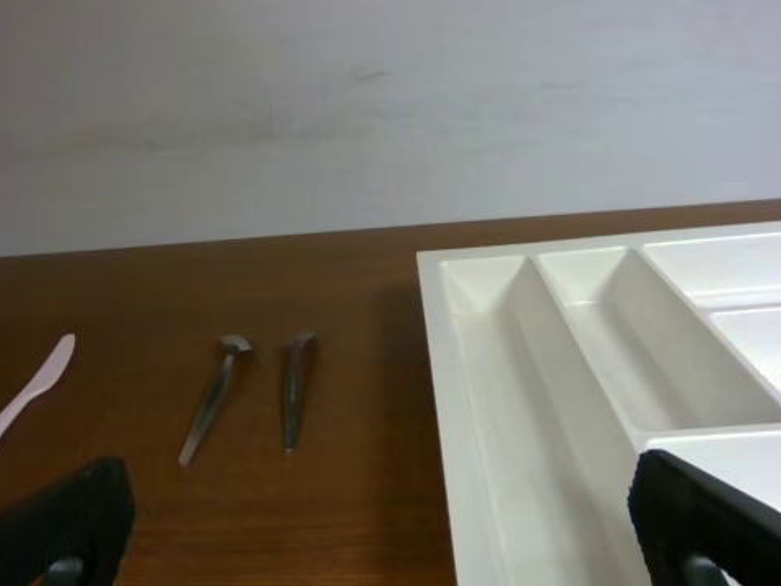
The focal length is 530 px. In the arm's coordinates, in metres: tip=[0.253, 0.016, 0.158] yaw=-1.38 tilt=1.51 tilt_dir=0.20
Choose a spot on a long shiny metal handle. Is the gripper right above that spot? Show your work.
Long shiny metal handle: pixel (215, 393)
Where the gripper would land: below the picture
Offset right in the picture ~ -0.140 m
Offset up in the picture ~ 0.233 m
Picture right, in the arm's axes = (cos(yaw), sin(yaw)) = (cos(-1.38), sin(-1.38)) = (0.190, -0.982)
Picture up, in the arm's axes = (-sin(yaw), cos(yaw)) = (0.982, 0.190)
Move = offset right * picture right + offset up * picture up = -0.140 * (0.190, -0.982) + 0.233 * (0.982, 0.190) = (0.202, 0.182) m
New position = tip + move = (0.253, 0.016) + (0.202, 0.182) = (0.455, 0.198) m
Distance to move = sqrt(0.202**2 + 0.182**2) = 0.272 m
Lined up (within 0.02 m)? 0.272 >= 0.02, so no
